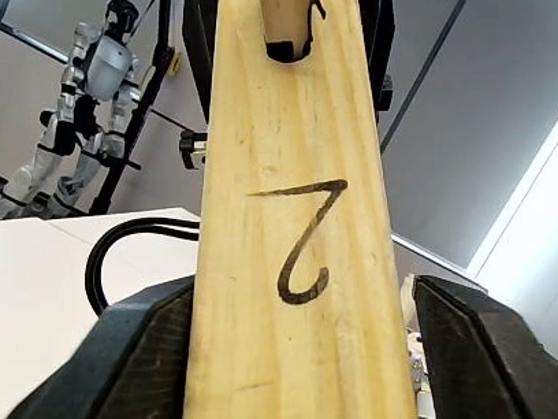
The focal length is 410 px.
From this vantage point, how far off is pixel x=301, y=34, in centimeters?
About 10.5 centimeters from the camera.
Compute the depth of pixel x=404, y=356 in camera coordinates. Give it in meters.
It's about 0.072 meters away.
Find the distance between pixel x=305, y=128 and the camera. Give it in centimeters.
Estimated at 9.9 centimeters.
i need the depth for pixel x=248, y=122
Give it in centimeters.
I'd say 10.1 centimeters.
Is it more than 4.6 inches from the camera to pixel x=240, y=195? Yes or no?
no
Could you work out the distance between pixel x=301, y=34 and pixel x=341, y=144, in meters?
~0.030 meters
